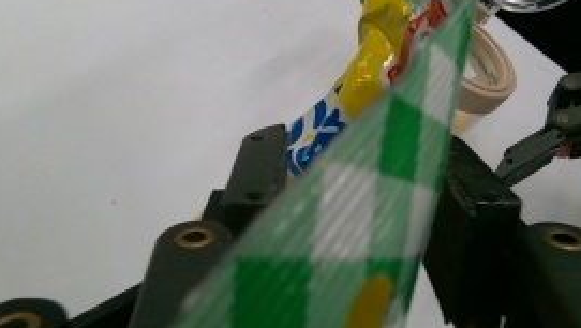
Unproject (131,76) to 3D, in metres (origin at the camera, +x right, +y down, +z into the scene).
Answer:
(-0.095, -0.053, 0.282)

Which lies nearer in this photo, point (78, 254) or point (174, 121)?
point (78, 254)

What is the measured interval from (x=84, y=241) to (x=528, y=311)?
0.199 m

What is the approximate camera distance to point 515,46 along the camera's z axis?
1.703 feet

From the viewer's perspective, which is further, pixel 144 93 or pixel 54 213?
pixel 144 93

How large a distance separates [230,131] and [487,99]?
0.153 metres

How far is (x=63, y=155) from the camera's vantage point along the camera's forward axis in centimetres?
23.7

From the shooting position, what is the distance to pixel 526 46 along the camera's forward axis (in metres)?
0.529

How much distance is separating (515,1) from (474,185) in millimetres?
268

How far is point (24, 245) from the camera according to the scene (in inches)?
8.14

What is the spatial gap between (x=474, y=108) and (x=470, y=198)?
0.677ft

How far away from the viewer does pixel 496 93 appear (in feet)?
0.866

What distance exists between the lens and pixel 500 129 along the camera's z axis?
414 mm

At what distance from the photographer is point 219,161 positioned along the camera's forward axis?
0.274m

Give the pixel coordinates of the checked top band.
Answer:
[352,256]

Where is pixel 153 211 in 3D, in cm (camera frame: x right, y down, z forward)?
(-7.0, 2.4, 24.0)

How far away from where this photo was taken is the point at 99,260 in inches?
8.51

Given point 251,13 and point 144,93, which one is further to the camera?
point 251,13
